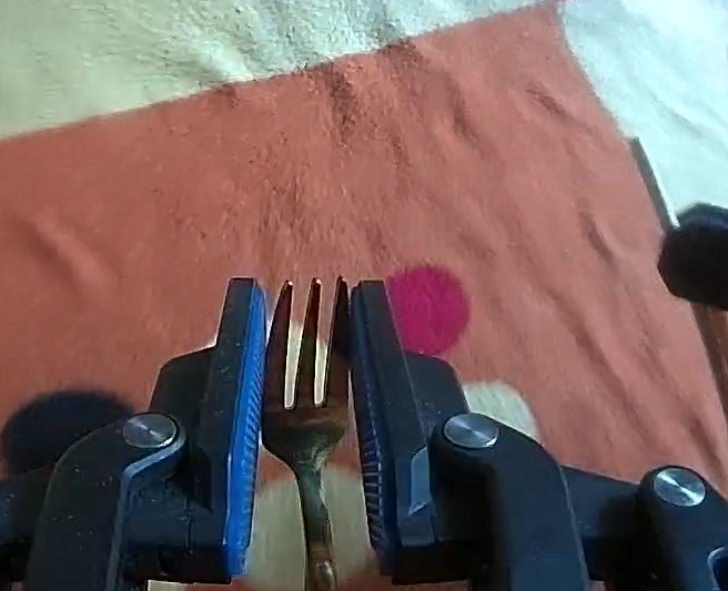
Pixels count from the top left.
Given pixel x=260, y=135 and pixel x=315, y=430, return the one farther from the camera. That's pixel x=260, y=135.
Of pixel x=661, y=308 and pixel x=493, y=516, which one is farther from the camera? Pixel x=661, y=308, by depth.
Could you estimate how far pixel x=671, y=173 is from the camera? In cm, please. Around 25.5 centimetres.
